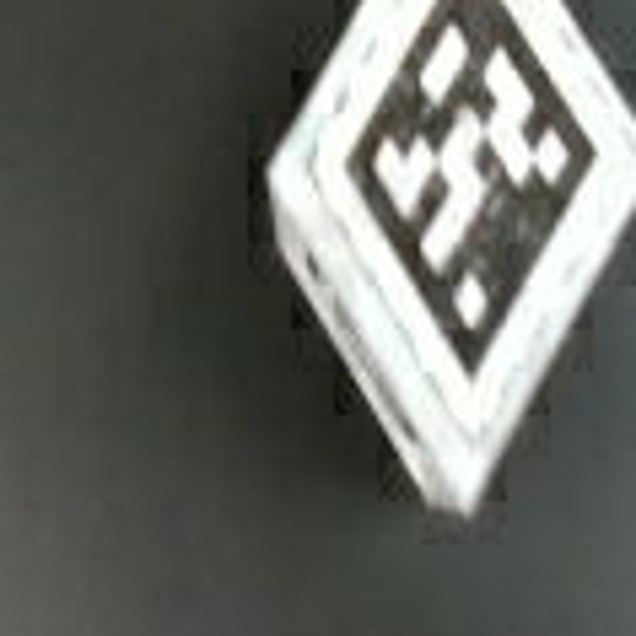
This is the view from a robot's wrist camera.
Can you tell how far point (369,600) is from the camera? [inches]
Approximately 4.8 inches.

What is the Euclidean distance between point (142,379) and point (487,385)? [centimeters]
Approximately 5.4 centimeters.

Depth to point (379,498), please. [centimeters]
Approximately 12.3 centimeters.

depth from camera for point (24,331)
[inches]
Approximately 4.9 inches.

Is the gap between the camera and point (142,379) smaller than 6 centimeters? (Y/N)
N.

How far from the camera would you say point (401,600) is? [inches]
Approximately 4.8 inches.

